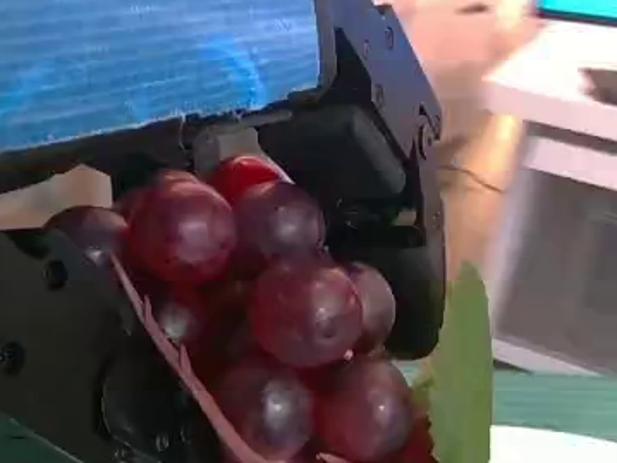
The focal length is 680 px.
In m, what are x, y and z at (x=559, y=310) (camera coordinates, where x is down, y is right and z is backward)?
(0.185, 0.585, -1.553)

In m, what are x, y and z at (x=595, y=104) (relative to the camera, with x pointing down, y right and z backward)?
(-0.219, 0.494, -1.142)

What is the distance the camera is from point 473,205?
275.4 cm

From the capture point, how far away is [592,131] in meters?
1.158

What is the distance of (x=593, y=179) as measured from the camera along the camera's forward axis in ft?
3.916

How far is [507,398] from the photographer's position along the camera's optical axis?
0.454 metres

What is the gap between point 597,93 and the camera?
3.921 feet

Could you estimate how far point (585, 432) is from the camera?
428mm

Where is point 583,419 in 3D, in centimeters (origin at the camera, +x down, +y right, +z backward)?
(12.5, 18.3, -44.1)

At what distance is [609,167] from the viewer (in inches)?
46.39

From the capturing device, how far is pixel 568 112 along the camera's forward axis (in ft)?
3.822

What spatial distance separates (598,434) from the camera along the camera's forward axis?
0.428 m
